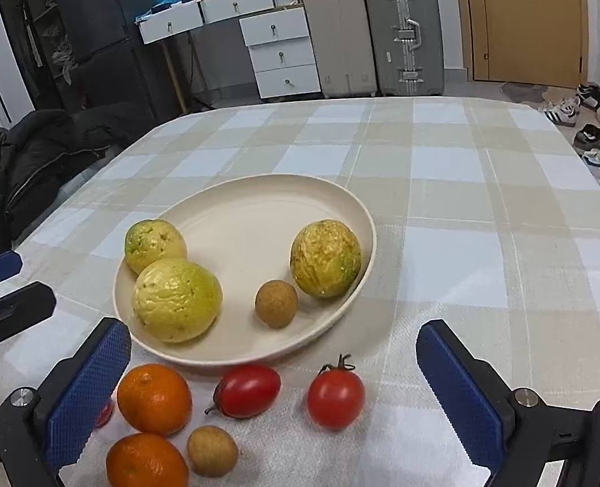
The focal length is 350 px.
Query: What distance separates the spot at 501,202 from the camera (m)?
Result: Somewhere near 0.286 m.
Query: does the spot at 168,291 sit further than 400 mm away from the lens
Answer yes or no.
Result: no
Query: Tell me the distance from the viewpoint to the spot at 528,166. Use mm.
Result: 325 mm or so.
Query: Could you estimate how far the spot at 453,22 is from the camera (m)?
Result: I'd estimate 1.730 m.
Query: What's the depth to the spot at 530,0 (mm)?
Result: Roughly 1486 mm.
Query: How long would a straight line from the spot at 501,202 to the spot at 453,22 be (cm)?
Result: Around 214.1 cm.
